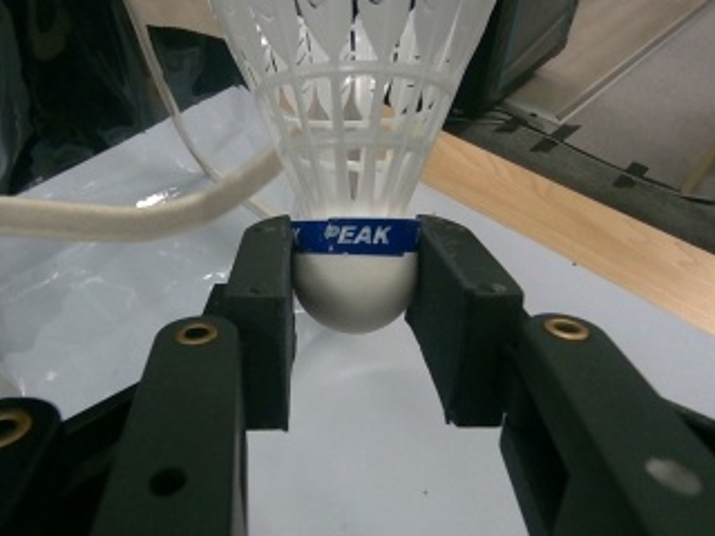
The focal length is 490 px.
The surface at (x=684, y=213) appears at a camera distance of 143.5 centimetres.
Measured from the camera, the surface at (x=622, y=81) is 190.3 centimetres away.
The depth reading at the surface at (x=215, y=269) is 36.5 centimetres.
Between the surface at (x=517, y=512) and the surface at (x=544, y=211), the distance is 26.5 centimetres.
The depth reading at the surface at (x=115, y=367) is 31.0 centimetres.
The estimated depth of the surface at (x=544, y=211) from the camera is 43.9 centimetres.
